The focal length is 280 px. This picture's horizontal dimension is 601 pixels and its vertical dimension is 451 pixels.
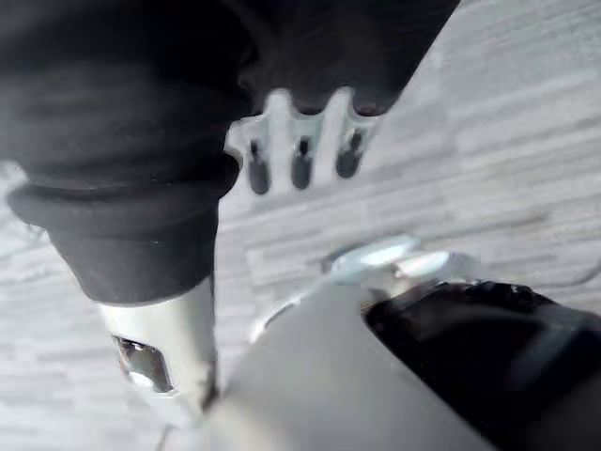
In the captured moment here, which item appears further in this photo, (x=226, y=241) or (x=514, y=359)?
(x=226, y=241)

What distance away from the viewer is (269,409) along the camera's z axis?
9.2 cm

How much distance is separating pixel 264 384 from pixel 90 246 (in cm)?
6.8

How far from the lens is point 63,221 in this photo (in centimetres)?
5.5

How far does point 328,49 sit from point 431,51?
2.194ft

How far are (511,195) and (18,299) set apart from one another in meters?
1.418

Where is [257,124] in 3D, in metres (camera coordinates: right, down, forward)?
(-0.015, -0.047, 0.122)

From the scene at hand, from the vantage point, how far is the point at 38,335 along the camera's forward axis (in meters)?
0.902

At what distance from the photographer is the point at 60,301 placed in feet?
2.882

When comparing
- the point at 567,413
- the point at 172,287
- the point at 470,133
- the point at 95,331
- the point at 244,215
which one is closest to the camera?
the point at 172,287

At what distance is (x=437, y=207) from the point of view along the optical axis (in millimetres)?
582

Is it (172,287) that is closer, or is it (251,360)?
(172,287)

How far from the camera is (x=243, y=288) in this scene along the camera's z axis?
70.4cm

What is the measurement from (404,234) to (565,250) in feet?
0.926

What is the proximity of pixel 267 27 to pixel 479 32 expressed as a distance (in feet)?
2.368

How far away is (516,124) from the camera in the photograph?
0.546 meters

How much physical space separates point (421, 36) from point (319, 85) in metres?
0.032

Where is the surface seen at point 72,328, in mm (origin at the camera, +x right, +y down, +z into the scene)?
(-675, 287, 863)

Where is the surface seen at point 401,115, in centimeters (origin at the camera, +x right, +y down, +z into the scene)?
(22.8, -25.4, 60.5)

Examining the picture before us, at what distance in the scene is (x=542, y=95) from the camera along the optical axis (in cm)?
53.5

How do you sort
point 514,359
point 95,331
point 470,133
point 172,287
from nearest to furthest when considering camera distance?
point 172,287
point 514,359
point 470,133
point 95,331

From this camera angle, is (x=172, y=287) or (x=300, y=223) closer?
(x=172, y=287)

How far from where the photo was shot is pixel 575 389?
91 millimetres
